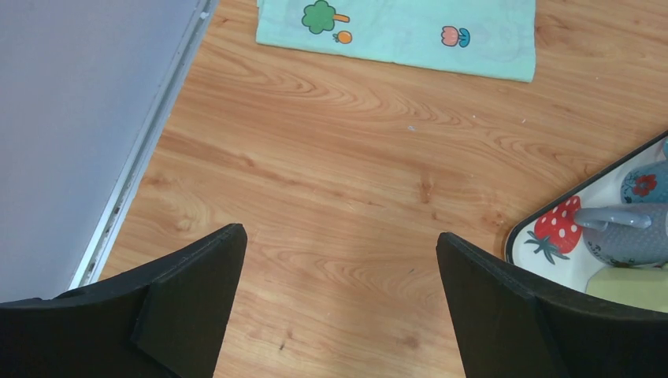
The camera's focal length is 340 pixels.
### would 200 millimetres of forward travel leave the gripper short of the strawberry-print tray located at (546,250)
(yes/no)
no

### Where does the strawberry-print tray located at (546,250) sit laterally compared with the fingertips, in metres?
right: 0.237 metres

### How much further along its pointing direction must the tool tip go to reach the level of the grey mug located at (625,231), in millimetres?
113 millimetres

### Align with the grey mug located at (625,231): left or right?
right

